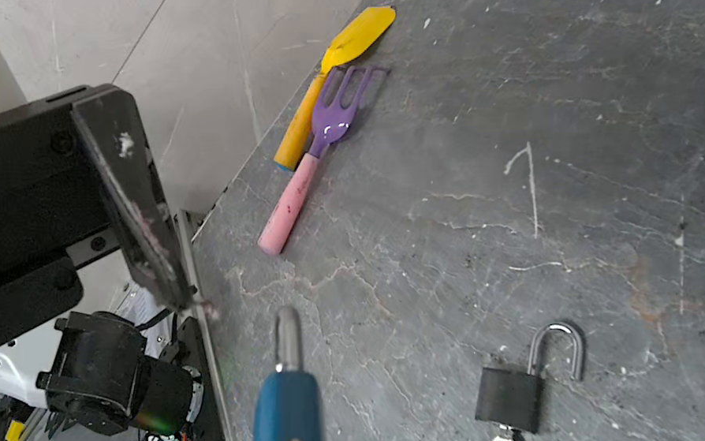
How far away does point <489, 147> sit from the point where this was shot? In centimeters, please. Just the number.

40.4

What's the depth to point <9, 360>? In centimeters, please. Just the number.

40.7

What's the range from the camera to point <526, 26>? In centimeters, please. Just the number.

43.1

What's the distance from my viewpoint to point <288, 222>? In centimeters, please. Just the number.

53.0

